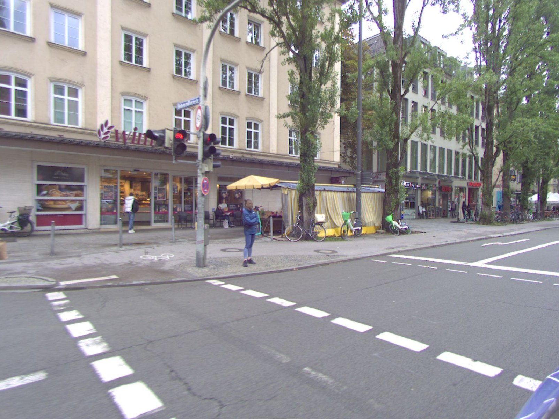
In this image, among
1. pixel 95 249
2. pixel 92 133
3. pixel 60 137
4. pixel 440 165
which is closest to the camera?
pixel 95 249

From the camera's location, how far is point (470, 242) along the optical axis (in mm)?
14585

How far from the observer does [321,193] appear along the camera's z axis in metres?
15.5

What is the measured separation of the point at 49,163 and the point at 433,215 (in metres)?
32.6

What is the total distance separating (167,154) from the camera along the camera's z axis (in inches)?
622

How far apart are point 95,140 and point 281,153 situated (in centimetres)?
1065

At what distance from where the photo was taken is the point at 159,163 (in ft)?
55.5

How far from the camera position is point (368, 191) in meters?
17.6

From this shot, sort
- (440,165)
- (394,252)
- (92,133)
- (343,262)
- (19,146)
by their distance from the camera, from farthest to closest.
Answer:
(440,165)
(92,133)
(19,146)
(394,252)
(343,262)

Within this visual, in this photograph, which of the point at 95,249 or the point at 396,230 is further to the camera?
the point at 396,230

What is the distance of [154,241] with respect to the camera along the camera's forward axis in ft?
41.5

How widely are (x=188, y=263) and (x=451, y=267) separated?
6.43m

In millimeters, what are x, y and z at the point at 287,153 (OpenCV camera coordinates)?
(554, -3460, 22350)

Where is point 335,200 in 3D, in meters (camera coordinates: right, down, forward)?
(2.60, -0.38, 15.87)

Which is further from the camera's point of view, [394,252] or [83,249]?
[394,252]

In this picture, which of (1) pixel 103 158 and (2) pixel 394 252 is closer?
(2) pixel 394 252

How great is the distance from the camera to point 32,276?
6.84 m

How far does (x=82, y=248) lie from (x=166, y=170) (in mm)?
7288

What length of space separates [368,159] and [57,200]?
27499 mm

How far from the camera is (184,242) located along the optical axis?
38.4 feet

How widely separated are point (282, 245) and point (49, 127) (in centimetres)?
1055

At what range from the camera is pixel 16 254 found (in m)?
9.57

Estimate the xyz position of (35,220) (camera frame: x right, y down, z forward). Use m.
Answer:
(-9.79, 0.44, 13.96)
